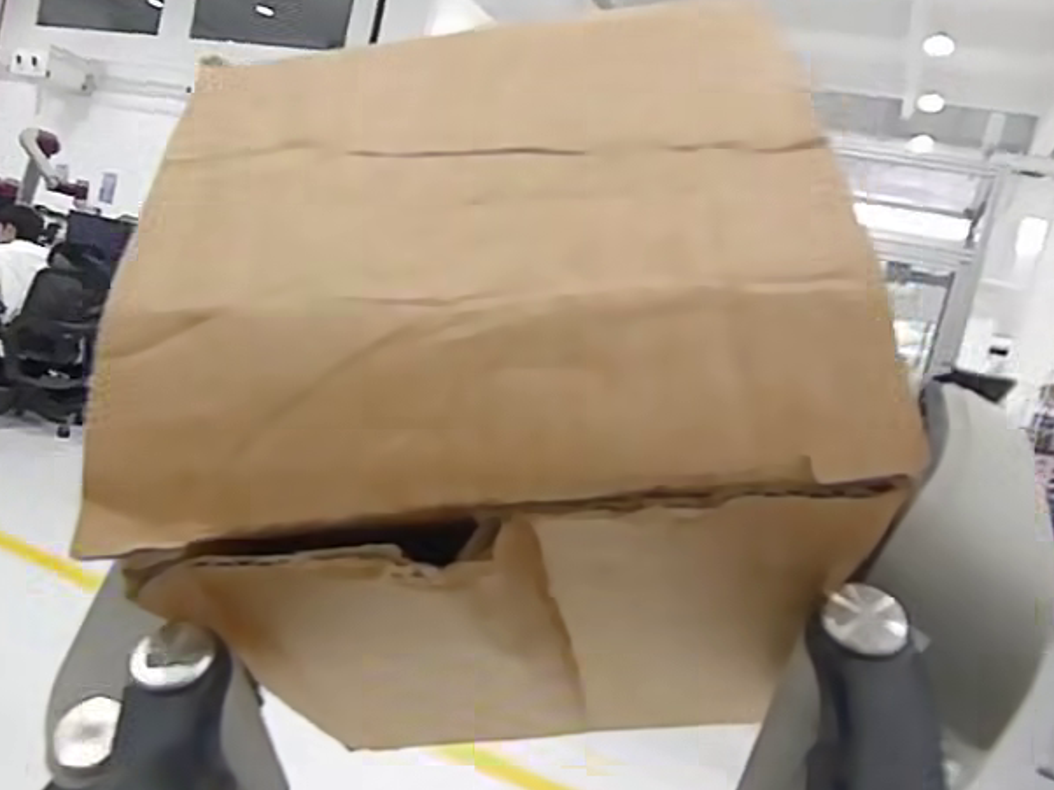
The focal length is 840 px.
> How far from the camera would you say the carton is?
0.08 meters
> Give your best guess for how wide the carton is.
0.08 meters
